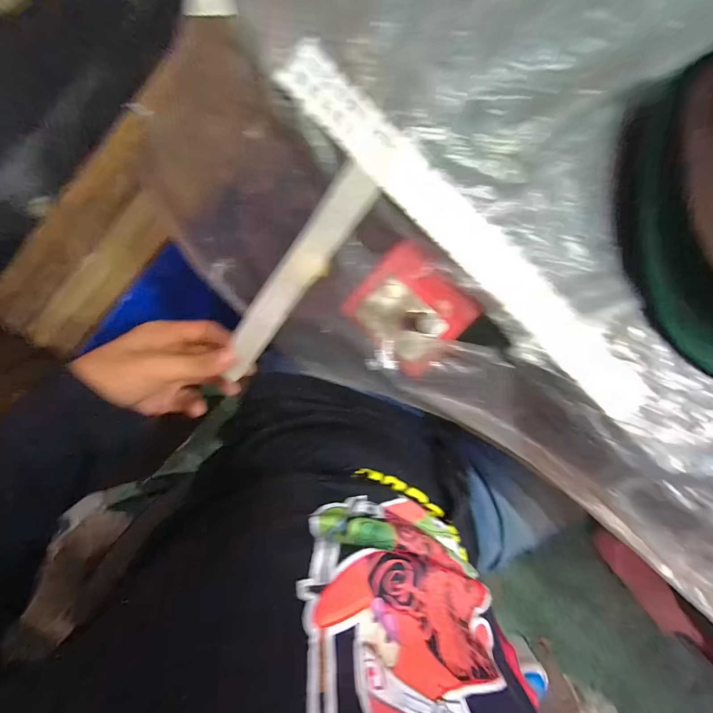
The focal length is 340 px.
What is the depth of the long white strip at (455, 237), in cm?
22.8
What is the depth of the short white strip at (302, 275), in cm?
25.6
